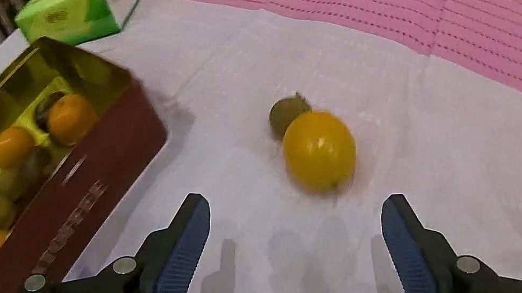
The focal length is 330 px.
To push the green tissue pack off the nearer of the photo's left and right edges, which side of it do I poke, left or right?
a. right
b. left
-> a
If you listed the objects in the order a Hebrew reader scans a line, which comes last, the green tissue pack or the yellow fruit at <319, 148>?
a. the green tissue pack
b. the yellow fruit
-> a
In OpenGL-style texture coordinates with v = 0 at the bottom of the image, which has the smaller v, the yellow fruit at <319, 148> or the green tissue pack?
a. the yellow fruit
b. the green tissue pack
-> a
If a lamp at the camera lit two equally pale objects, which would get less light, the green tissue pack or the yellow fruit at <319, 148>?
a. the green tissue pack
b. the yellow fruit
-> a
